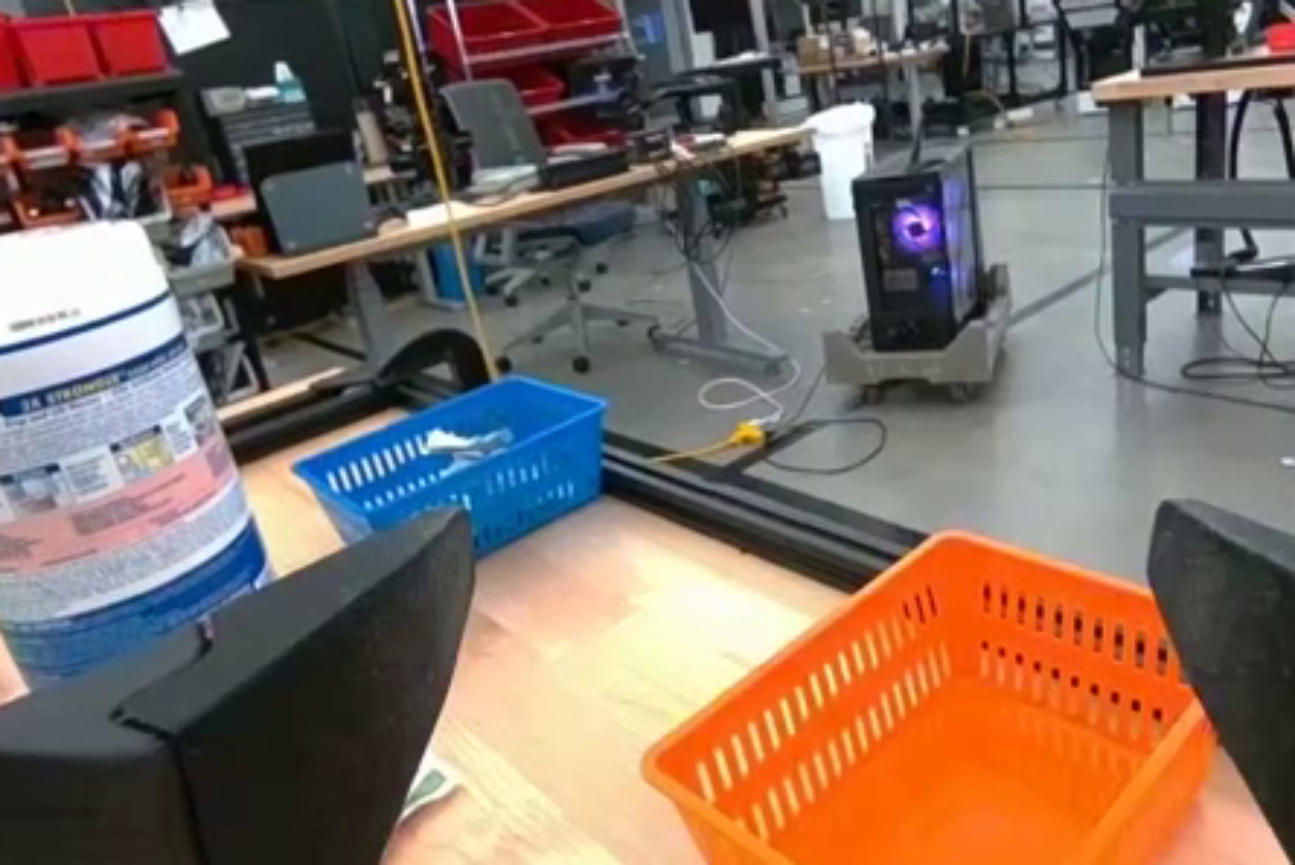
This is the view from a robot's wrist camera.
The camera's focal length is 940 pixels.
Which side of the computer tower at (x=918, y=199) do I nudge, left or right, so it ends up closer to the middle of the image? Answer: right
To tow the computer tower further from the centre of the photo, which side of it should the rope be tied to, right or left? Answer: right
